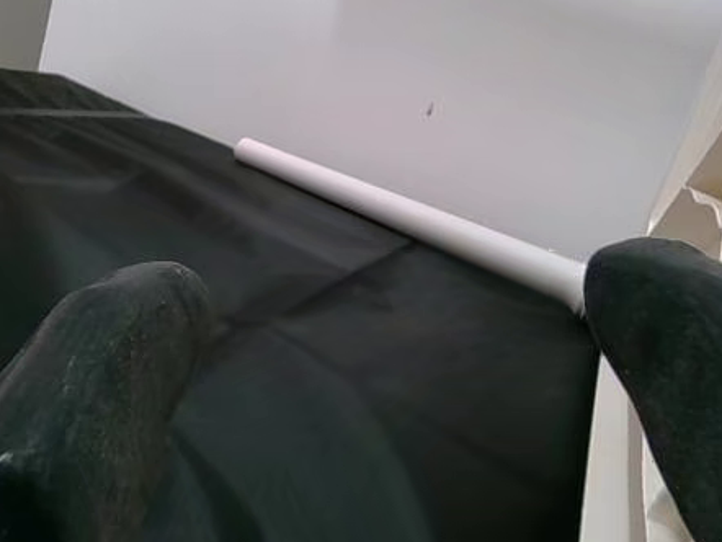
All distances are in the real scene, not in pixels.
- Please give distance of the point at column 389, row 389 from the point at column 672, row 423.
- 260 mm
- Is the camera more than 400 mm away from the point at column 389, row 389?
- No
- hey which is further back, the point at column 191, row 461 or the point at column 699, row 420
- The point at column 191, row 461
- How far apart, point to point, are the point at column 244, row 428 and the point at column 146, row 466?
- 190 mm
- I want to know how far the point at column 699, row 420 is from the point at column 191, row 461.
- 192 mm
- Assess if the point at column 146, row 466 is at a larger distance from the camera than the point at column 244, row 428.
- No
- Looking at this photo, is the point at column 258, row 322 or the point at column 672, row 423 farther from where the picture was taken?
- The point at column 258, row 322
